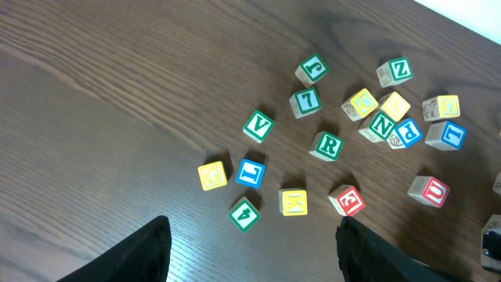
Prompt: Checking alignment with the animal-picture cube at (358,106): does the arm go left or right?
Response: Right.

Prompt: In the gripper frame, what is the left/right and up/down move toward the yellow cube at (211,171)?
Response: 50mm left, 100mm down.

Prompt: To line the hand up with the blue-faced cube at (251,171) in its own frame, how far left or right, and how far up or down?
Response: 1mm left, 102mm down.

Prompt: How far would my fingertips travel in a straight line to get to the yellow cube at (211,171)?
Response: Approx. 224mm.

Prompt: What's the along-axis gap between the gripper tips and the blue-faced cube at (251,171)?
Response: Approx. 197mm.

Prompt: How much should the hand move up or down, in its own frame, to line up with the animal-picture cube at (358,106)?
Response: 33mm down.

